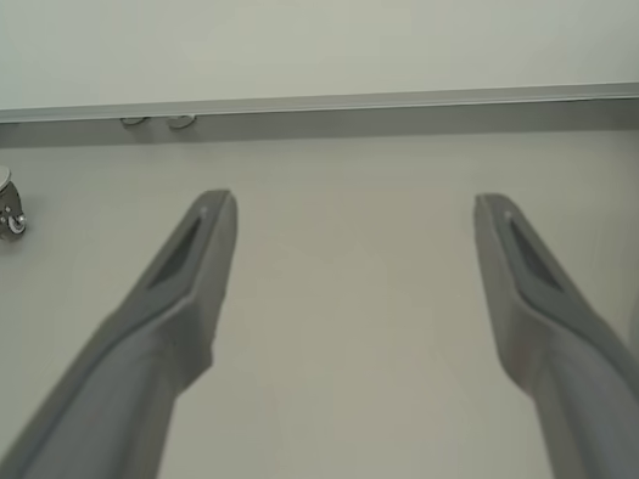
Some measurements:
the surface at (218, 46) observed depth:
62.6 cm
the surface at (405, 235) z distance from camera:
61.8 cm
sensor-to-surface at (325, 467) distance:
49.1 cm
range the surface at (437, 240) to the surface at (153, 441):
55.0 cm
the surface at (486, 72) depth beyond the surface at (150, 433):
53.4 cm
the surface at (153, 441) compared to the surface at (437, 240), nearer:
the surface at (153, 441)
